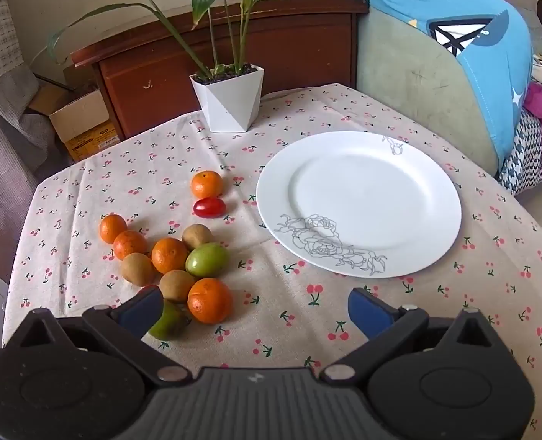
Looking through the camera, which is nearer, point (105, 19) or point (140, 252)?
point (140, 252)

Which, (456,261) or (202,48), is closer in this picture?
(456,261)

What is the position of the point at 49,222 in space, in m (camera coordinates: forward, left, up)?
(0.286, 0.283, -0.003)

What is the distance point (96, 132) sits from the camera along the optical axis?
497mm

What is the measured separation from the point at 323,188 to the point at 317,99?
0.768 feet

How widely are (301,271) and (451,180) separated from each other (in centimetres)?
21.1

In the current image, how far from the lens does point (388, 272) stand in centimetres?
19.9

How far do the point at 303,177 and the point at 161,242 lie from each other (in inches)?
6.26

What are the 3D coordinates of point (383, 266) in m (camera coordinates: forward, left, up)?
(0.204, -0.086, -0.035)

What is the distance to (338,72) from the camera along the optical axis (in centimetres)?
48.4

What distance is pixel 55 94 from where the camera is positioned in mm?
516

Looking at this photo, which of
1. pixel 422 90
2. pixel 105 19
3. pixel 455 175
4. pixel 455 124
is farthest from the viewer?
pixel 105 19

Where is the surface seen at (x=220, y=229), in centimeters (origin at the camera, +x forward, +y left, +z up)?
(26.5, 4.8, -0.9)

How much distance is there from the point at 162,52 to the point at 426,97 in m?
0.410

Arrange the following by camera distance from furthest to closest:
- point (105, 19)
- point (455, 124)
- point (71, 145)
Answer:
point (105, 19)
point (71, 145)
point (455, 124)

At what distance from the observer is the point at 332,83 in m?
0.498

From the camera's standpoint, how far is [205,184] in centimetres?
28.0

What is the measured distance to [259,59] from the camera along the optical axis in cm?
41.6

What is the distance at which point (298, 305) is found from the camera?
20.6 cm

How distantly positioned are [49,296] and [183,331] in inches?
6.03

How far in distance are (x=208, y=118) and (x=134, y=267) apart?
25.5 centimetres

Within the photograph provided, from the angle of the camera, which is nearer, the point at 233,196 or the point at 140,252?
the point at 140,252

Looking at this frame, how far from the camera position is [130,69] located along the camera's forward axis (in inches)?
13.35
